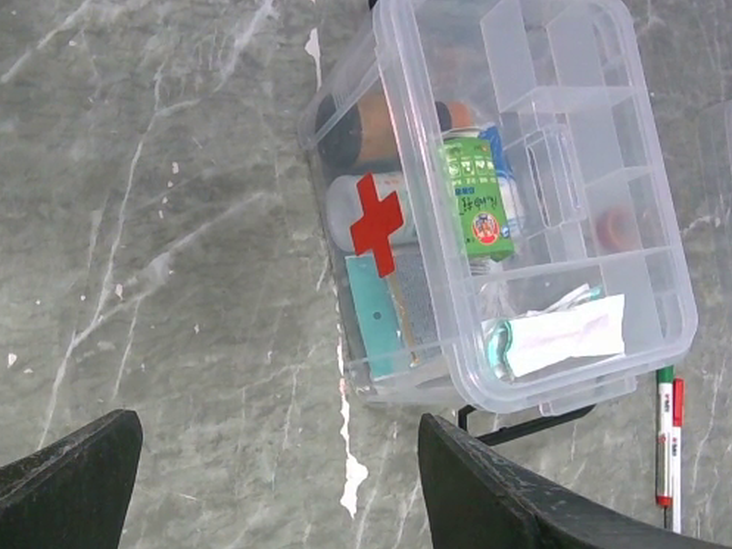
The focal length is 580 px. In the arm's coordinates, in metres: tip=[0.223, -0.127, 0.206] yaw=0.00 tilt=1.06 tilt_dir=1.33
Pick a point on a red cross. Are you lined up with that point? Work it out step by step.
Red cross: at (382, 220)
Where the gripper would land if lowered straight down: (170, 431)
Offset right in the image: about 0.097 m
Offset up in the image: about 0.115 m
Image right, in the arm's axes = (cos(yaw), sin(yaw)) = (cos(0.00), sin(0.00)) = (1.000, 0.000)
Image up, in the arm's axes = (-sin(yaw), cos(yaw)) = (0.000, 1.000)
Move = offset right * image right + offset up * image up = 0.097 * (1.000, 0.000) + 0.115 * (0.000, 1.000) = (0.097, 0.115) m
Target = tip + move = (0.223, -0.127) + (0.097, 0.115) = (0.320, -0.012) m
Distance to move = sqrt(0.097^2 + 0.115^2) = 0.150 m
Lined up (within 0.02 m)? 0.150 >= 0.02, so no
